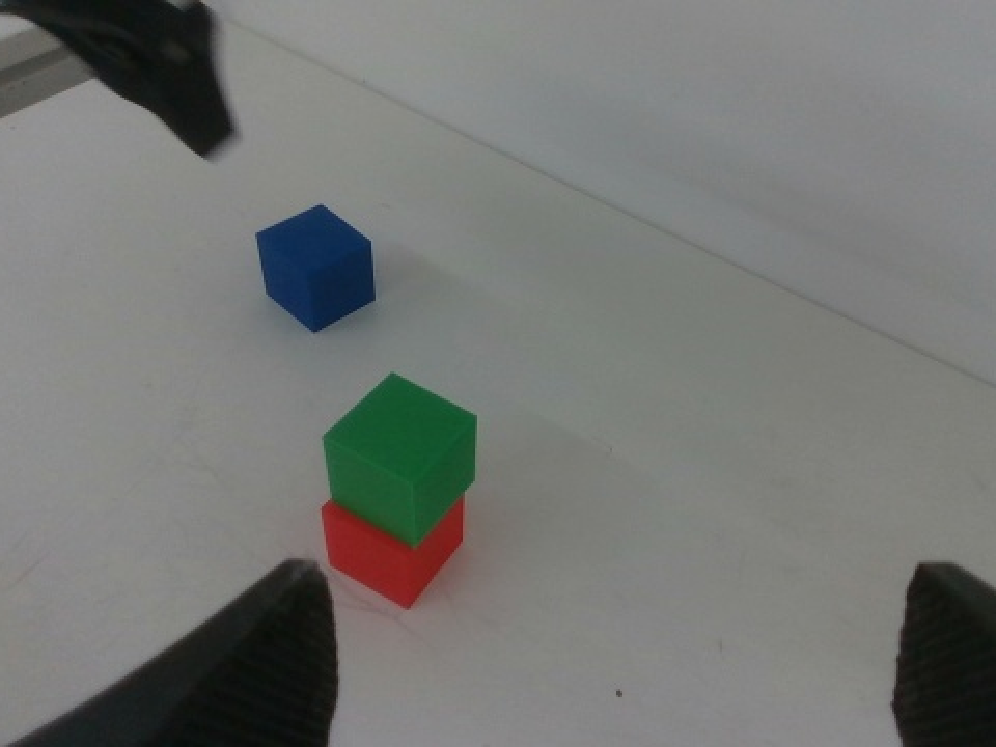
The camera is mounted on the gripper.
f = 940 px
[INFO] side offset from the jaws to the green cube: Left 8.7 cm
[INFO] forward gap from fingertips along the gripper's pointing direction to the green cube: 28.9 cm
